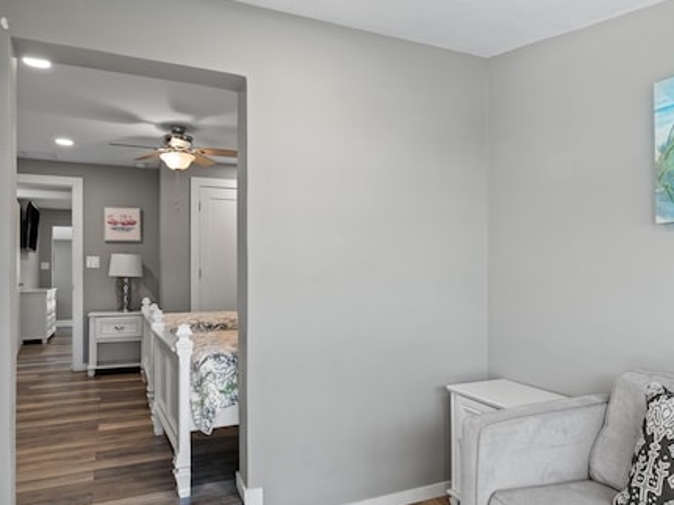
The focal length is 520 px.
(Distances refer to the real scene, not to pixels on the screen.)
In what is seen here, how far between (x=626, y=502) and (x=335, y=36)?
2.43m

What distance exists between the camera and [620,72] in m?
2.47

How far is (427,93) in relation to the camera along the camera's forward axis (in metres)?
2.99

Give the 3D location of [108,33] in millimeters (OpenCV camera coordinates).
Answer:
(-975, -932, 2290)

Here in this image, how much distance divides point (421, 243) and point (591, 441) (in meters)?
1.33

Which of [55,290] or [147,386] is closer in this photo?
[147,386]

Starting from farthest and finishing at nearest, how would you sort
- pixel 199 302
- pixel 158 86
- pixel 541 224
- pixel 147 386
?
1. pixel 199 302
2. pixel 147 386
3. pixel 158 86
4. pixel 541 224

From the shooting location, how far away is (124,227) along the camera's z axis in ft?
21.3

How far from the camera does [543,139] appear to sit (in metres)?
2.82

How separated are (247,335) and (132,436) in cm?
186

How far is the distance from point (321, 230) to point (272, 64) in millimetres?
841

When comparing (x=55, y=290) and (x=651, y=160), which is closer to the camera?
(x=651, y=160)

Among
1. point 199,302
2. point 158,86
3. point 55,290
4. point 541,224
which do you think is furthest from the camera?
point 55,290

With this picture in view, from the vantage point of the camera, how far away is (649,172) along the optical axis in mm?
2324

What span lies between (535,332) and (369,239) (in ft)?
3.47

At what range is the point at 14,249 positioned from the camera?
2.25 m

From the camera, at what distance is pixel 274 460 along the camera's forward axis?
8.33 ft

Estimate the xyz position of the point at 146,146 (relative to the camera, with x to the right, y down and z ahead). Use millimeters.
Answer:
(-1987, -1099, 5514)

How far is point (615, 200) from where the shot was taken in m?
2.47

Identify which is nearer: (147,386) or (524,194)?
(524,194)

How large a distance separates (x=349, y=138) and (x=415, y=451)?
5.82 ft

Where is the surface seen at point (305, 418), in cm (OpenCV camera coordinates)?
(-16, 85, 262)

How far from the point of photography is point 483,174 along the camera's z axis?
3.15 m
